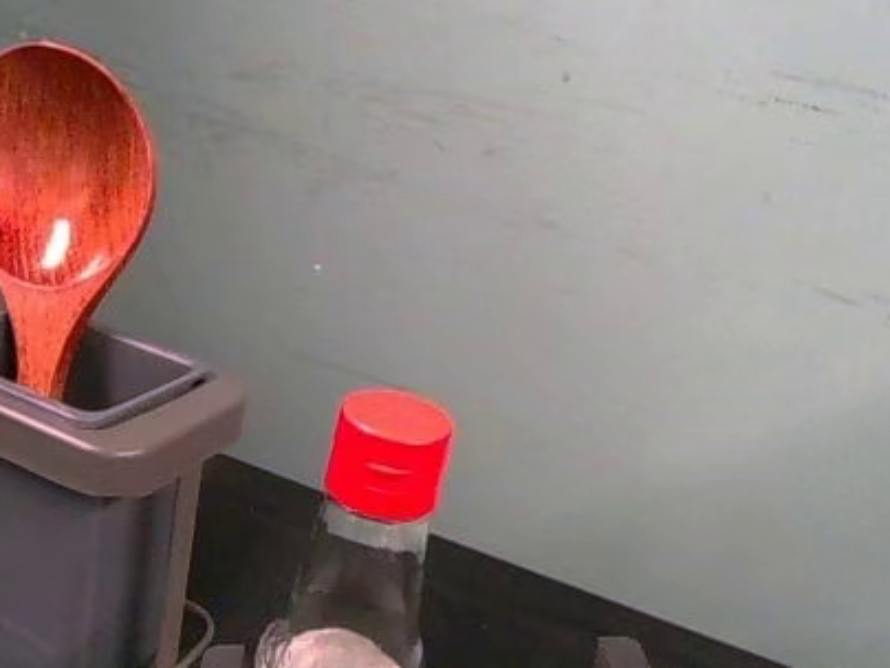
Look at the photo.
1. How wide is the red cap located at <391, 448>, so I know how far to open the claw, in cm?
It measures about 2.8 centimeters.
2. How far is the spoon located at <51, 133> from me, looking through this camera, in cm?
24.4 centimeters.
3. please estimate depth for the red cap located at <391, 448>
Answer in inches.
8.1 inches, roughly.
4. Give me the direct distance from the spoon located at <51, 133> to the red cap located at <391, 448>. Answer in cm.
Approximately 13.2 centimeters.
